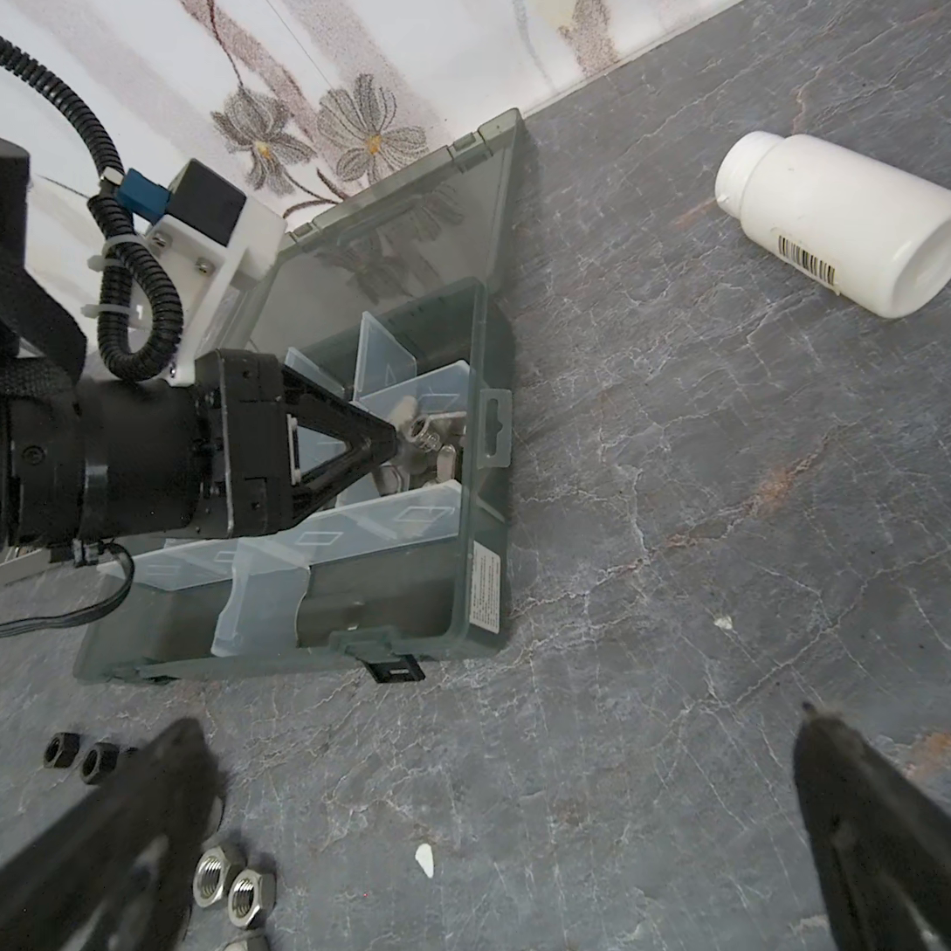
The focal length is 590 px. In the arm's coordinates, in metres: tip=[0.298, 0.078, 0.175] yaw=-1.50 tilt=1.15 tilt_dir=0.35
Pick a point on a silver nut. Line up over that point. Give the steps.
Silver nut: pixel (256, 885)
Spot straight below the gripper: (734, 818)
Offset right in the picture ~ -0.229 m
Offset up in the picture ~ -0.024 m
Picture right, in the arm's axes = (cos(yaw), sin(yaw)) = (cos(-1.50), sin(-1.50)) = (0.071, -0.997)
Picture up, in the arm's axes = (-sin(yaw), cos(yaw)) = (0.997, 0.071)
Move = offset right * picture right + offset up * picture up = -0.229 * (0.071, -0.997) + (-0.024) * (0.997, 0.071) = (-0.040, 0.227) m
New position = tip + move = (0.298, 0.078) + (-0.040, 0.227) = (0.258, 0.305) m
Distance to move = sqrt((-0.040)**2 + 0.227**2) = 0.230 m
Already lined up (within 0.02 m)? 0.230 >= 0.02, so no
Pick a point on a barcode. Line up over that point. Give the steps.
Barcode: pixel (797, 256)
Spot straight below the gripper: (734, 818)
Offset right in the picture ~ 0.077 m
Offset up in the picture ~ 0.198 m
Picture right, in the arm's axes = (cos(yaw), sin(yaw)) = (cos(-1.50), sin(-1.50)) = (0.071, -0.997)
Picture up, in the arm's axes = (-sin(yaw), cos(yaw)) = (0.997, 0.071)
Move = offset right * picture right + offset up * picture up = 0.077 * (0.071, -0.997) + 0.198 * (0.997, 0.071) = (0.203, -0.063) m
New position = tip + move = (0.298, 0.078) + (0.203, -0.063) = (0.501, 0.015) m
Distance to move = sqrt(0.203**2 + (-0.063)**2) = 0.213 m
Already lined up (within 0.02 m)? 0.213 >= 0.02, so no
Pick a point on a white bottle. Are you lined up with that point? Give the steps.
White bottle: pixel (867, 227)
Spot straight below the gripper: (734, 818)
Offset right in the picture ~ 0.102 m
Offset up in the picture ~ 0.182 m
Picture right, in the arm's axes = (cos(yaw), sin(yaw)) = (cos(-1.50), sin(-1.50)) = (0.071, -0.997)
Picture up, in the arm's axes = (-sin(yaw), cos(yaw)) = (0.997, 0.071)
Move = offset right * picture right + offset up * picture up = 0.102 * (0.071, -0.997) + 0.182 * (0.997, 0.071) = (0.189, -0.089) m
New position = tip + move = (0.298, 0.078) + (0.189, -0.089) = (0.487, -0.011) m
Distance to move = sqrt(0.189**2 + (-0.089)**2) = 0.209 m
Lined up (within 0.02 m)? 0.209 >= 0.02, so no
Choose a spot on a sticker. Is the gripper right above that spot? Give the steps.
Sticker: pixel (489, 565)
Spot straight below the gripper: (734, 818)
Offset right in the picture ~ -0.087 m
Offset up in the picture ~ 0.096 m
Picture right, in the arm's axes = (cos(yaw), sin(yaw)) = (cos(-1.50), sin(-1.50)) = (0.071, -0.997)
Picture up, in the arm's axes = (-sin(yaw), cos(yaw)) = (0.997, 0.071)
Move = offset right * picture right + offset up * picture up = -0.087 * (0.071, -0.997) + 0.096 * (0.997, 0.071) = (0.090, 0.094) m
New position = tip + move = (0.298, 0.078) + (0.090, 0.094) = (0.388, 0.172) m
Distance to move = sqrt(0.090**2 + 0.094**2) = 0.130 m
Lined up (within 0.02 m)? 0.130 >= 0.02, so no
